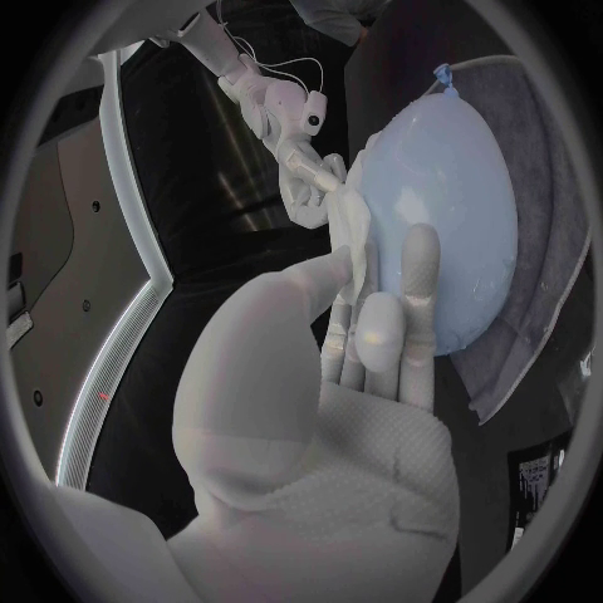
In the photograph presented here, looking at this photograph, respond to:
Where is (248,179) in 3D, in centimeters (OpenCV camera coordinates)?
(-35.1, -62.5, 95.0)

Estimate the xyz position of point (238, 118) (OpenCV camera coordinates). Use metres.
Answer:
(-0.381, -0.857, 0.739)

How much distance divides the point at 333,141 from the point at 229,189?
0.693 m

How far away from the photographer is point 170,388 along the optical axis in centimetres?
72.1

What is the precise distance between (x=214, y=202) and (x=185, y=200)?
0.244m

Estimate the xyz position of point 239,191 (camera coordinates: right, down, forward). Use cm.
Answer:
(-42.1, -58.1, 99.2)

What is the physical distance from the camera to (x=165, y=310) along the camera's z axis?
119.7 centimetres

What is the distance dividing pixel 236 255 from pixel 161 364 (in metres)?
0.834

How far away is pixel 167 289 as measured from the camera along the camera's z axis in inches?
51.45

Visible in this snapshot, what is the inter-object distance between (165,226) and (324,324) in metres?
1.395

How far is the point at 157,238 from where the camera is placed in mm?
1111

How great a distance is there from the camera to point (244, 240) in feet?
3.920

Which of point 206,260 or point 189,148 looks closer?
point 189,148

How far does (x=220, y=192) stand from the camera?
98.5cm

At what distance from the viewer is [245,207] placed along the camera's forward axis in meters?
1.057

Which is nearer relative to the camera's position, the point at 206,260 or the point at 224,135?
the point at 224,135

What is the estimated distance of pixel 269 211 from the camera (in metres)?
1.078

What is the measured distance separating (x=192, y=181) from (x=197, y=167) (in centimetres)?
9.2

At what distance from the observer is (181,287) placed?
137.8 cm

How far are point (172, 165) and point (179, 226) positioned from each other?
1.291ft
